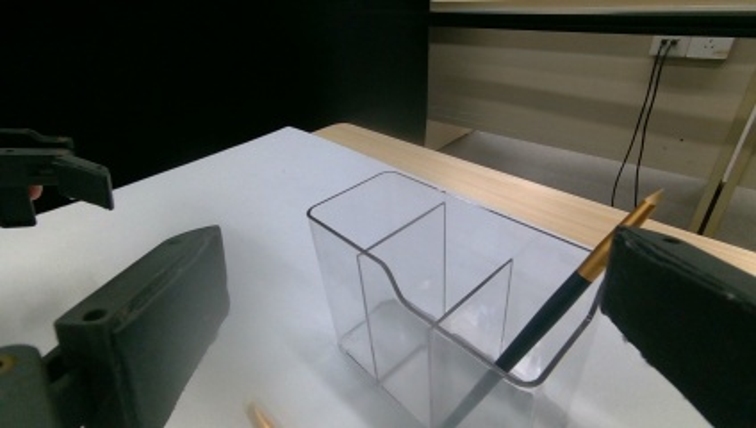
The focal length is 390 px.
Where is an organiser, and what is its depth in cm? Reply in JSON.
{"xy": [443, 271], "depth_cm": 22.7}
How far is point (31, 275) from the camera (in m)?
0.34
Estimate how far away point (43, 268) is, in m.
0.35
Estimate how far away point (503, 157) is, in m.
1.87
